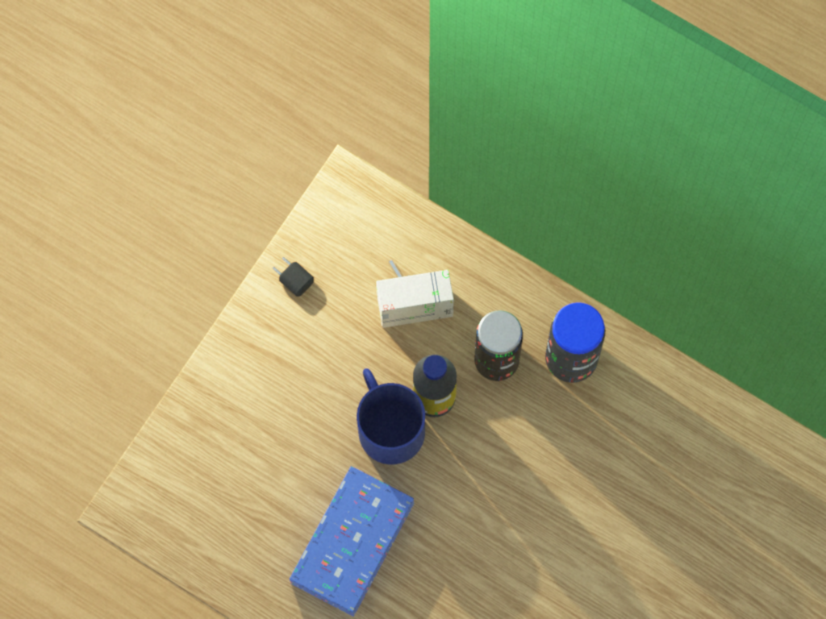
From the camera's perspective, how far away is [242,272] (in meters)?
4.02

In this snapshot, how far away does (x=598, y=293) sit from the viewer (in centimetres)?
391.3

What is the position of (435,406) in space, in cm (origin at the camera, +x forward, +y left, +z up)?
(296.2, -2.9, -12.7)

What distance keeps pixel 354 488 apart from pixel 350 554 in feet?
0.29

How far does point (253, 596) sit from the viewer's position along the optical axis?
2952 millimetres

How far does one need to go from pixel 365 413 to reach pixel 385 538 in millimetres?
177

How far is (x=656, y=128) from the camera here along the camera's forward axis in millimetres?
3120

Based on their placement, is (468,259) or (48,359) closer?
(468,259)

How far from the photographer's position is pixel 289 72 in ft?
13.55

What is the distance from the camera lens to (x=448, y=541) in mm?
2971

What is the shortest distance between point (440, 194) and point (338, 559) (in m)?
1.16

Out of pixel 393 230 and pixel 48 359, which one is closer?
pixel 393 230

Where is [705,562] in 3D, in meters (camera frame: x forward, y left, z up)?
(2.961, -0.383, -0.331)

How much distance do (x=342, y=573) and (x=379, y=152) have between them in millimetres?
1322

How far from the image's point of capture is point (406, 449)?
2.94 meters

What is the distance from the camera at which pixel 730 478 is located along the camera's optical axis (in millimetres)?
2993

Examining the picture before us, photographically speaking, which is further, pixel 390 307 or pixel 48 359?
pixel 48 359
